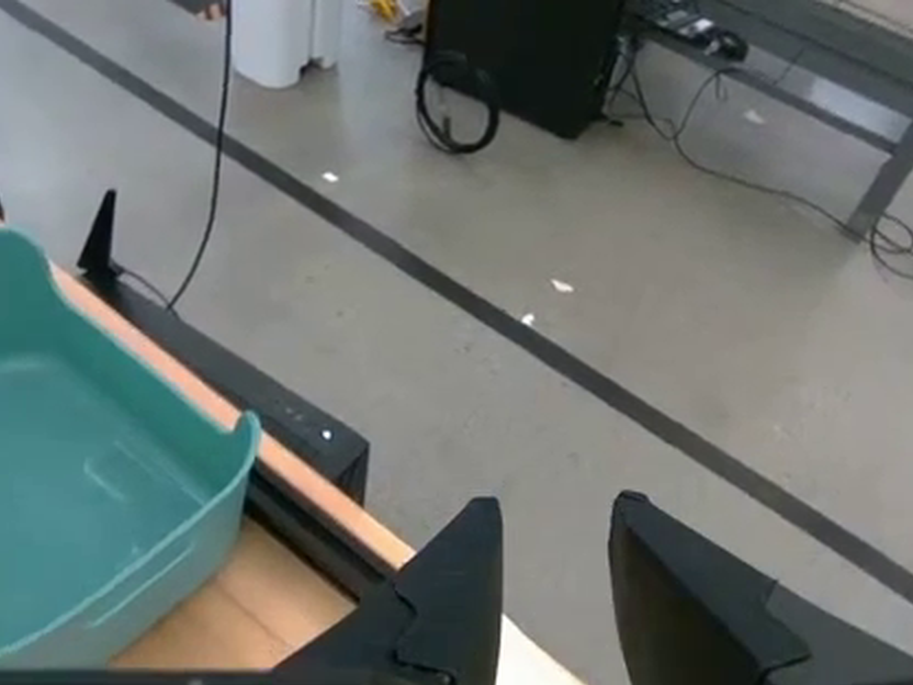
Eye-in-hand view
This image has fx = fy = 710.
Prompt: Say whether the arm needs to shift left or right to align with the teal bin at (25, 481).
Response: Left.

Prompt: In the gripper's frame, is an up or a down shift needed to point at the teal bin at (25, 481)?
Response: Down.

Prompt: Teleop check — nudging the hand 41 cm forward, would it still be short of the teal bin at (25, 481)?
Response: No.

